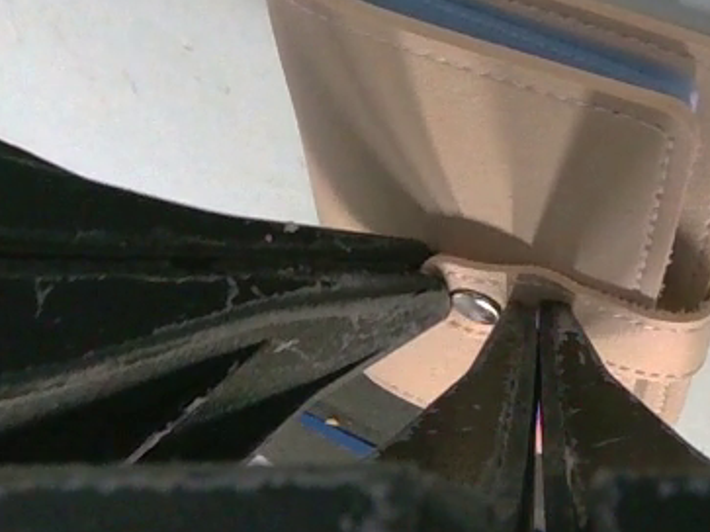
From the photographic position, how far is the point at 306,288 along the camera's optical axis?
13.0 cm

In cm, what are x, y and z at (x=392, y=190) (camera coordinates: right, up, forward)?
(0.7, 1.3, 14.4)

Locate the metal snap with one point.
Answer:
(476,308)

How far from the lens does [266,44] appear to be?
164 millimetres

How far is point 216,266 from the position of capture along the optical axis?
0.406ft

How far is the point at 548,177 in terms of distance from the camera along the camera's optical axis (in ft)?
0.399

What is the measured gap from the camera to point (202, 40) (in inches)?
6.93

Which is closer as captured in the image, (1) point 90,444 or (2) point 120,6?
(1) point 90,444

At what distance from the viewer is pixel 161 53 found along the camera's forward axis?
0.189m

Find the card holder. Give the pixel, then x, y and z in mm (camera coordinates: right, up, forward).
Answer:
[489,122], at (20, 21, 120)

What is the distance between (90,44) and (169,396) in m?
0.107

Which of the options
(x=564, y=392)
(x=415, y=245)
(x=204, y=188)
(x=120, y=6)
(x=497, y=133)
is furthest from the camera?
(x=204, y=188)

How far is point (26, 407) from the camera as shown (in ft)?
0.392

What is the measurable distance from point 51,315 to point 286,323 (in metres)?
0.032

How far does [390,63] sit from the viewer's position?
4.85 inches

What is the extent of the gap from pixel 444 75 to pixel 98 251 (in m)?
0.051

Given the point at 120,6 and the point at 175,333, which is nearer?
the point at 175,333

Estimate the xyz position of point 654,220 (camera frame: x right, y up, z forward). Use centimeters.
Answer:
(4.3, 0.7, 11.7)

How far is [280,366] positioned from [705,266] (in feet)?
0.224
